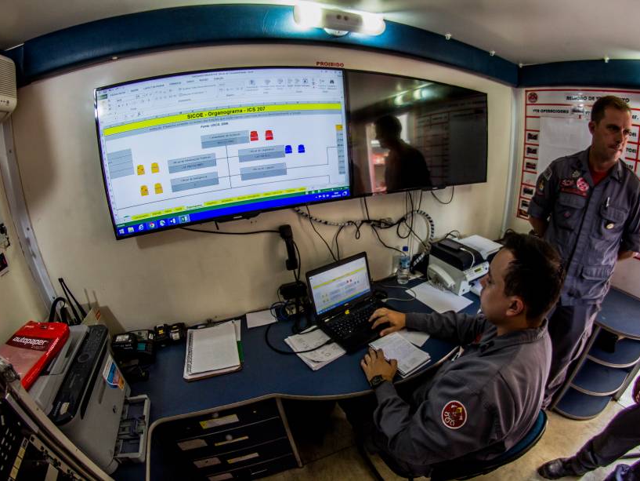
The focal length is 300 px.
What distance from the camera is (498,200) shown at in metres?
2.43

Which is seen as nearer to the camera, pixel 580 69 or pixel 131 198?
pixel 131 198

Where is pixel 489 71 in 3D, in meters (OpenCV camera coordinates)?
(1.14, -1.13, 1.95)

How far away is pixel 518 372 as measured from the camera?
937mm

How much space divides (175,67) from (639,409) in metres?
2.66

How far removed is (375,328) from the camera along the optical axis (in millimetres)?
1559

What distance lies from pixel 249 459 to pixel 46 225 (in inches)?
60.0

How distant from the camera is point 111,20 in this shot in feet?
4.21

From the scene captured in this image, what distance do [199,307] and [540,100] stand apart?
271 centimetres

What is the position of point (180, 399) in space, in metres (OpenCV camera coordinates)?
(-0.61, 0.69, 1.35)

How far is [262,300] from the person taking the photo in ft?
6.10

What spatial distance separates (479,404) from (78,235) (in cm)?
182

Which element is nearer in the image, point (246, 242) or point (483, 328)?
point (483, 328)

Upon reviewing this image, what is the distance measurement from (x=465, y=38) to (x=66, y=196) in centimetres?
225

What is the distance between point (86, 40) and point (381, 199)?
5.27ft

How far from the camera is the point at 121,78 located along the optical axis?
1.35 meters

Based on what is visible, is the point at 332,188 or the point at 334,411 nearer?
the point at 332,188

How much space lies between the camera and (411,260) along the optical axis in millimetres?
2155

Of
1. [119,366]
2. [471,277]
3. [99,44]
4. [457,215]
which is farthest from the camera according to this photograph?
[457,215]

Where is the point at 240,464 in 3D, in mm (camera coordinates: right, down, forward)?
(-417, 1190, 1626)

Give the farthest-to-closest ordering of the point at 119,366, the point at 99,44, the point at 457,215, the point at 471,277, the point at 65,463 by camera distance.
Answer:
the point at 457,215 → the point at 471,277 → the point at 119,366 → the point at 99,44 → the point at 65,463

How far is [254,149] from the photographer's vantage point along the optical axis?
1.42 meters

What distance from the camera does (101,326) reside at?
52.0 inches
